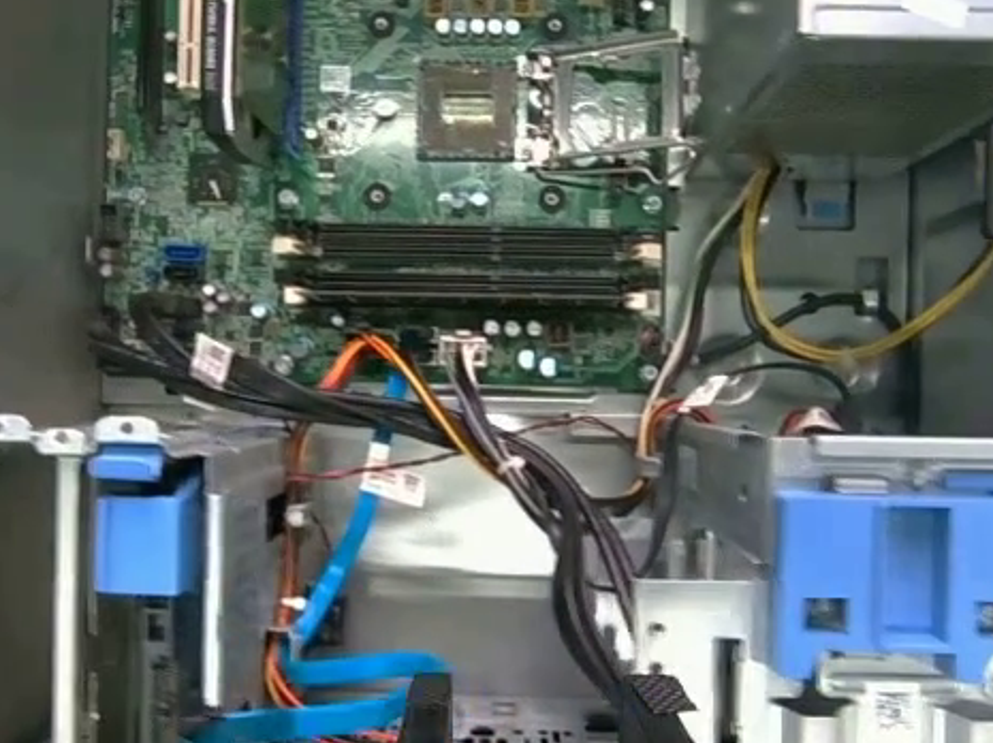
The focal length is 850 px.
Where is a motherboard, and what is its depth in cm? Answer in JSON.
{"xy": [398, 77], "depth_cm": 36.8}
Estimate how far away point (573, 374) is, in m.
0.366
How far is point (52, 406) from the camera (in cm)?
33.1
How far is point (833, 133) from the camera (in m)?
0.304
